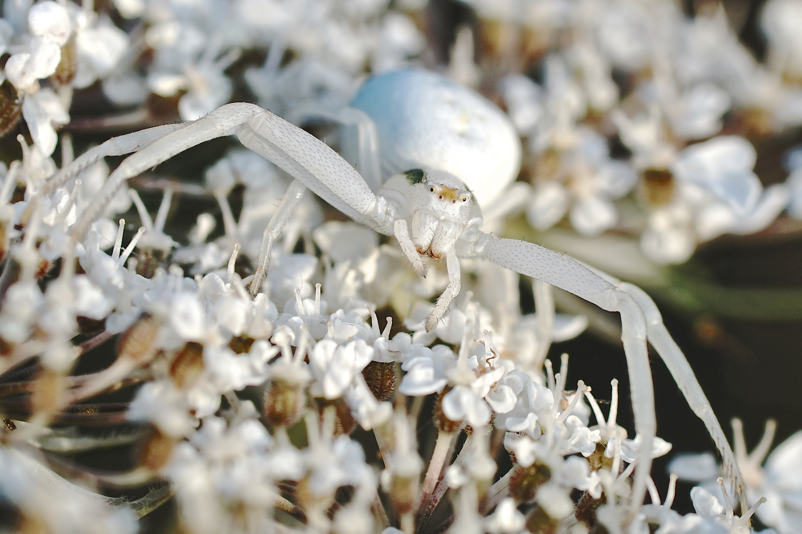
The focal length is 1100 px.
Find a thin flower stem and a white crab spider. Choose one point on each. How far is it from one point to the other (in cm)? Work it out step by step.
Thin flower stem: at (436, 465), depth ≈ 3.0 cm
White crab spider: at (419, 237), depth ≈ 3.4 cm
Gap across the image ≈ 0.6 cm
Depth gap = 3.4 − 3.0 = 0.4 cm
Total distance = √(gap across the image² + depth gap²) = √(0.6² + 0.4²) = 0.7 cm
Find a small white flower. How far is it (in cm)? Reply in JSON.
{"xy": [44, 117], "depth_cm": 3.3}
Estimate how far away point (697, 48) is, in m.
0.05
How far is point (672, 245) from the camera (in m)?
0.04
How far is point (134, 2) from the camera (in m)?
0.04
